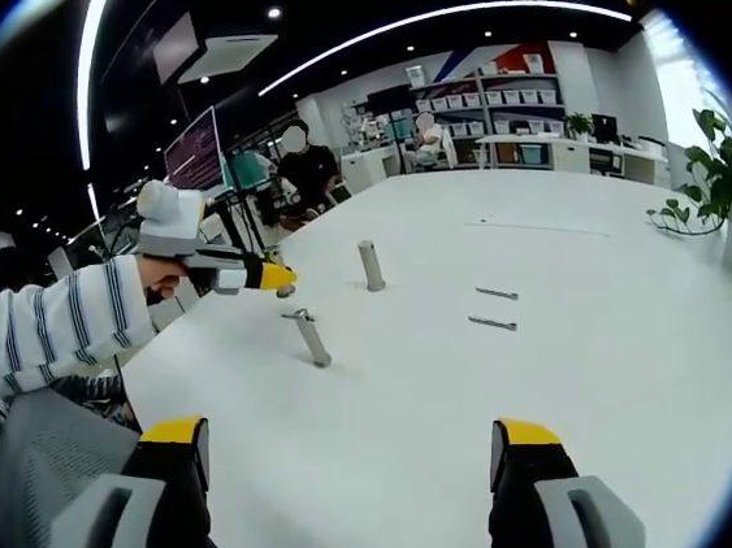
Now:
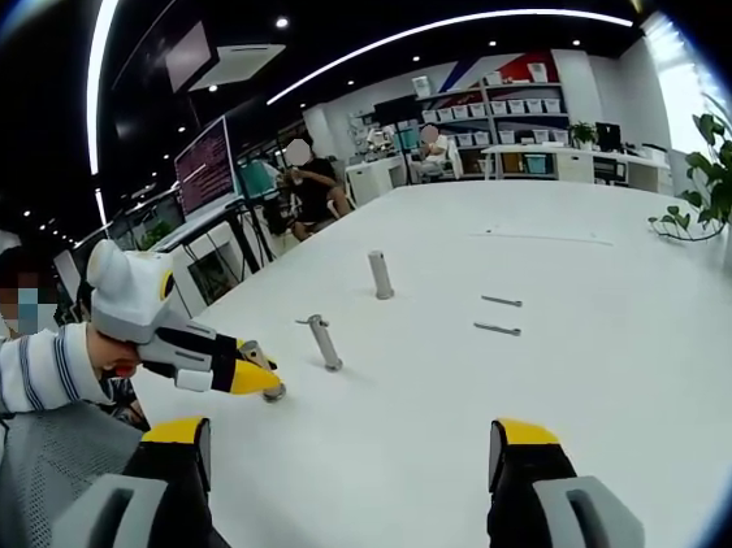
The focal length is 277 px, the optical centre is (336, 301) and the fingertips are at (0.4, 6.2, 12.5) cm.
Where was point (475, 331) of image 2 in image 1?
[469, 325]
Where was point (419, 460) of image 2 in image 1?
[411, 461]
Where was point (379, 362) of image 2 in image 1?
[369, 358]
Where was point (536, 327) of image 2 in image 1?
[532, 321]
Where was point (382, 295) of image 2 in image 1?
[374, 287]
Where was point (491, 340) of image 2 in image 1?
[485, 334]
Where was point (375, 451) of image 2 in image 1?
[365, 451]
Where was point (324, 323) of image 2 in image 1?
[311, 318]
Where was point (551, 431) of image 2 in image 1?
[552, 431]
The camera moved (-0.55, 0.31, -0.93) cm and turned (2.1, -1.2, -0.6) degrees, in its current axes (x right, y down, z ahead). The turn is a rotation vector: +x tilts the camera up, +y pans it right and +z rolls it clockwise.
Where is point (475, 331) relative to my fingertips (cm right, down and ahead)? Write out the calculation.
Same point in image 1: (469, 325)
Lens distortion: small
Corrected for the turn = (469, 325) rotated by (-2.1, 1.2, 0.6) degrees = (476, 337)
Shift in y = 337 - 331 = 6 px, too small to triangulate
Depth by eye ≈ 25.8 cm
Right of the camera ≈ 14.2 cm
Down from the camera ≈ 3.1 cm
From the fingertips = (right, down, depth) - fingertips = (14.2, 3.1, 25.8) - (0.4, 6.2, 12.5) = (13.8, -3.1, 13.3) cm
Between the fingers? no
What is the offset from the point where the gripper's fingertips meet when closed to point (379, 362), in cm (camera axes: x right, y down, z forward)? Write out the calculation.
Same point in image 1: (369, 358)
Lens distortion: small
Corrected for the turn = (369, 358) rotated by (-2.1, 1.2, 0.6) degrees = (375, 369)
Shift in y = 369 - 362 = 7 px, too small to triangulate
Depth by eye ≈ 26.7 cm
Right of the camera ≈ 4.2 cm
Down from the camera ≈ 6.1 cm
From the fingertips = (right, down, depth) - fingertips = (4.2, 6.1, 26.7) - (0.4, 6.2, 12.5) = (3.8, -0.1, 14.2) cm
Between the fingers? no
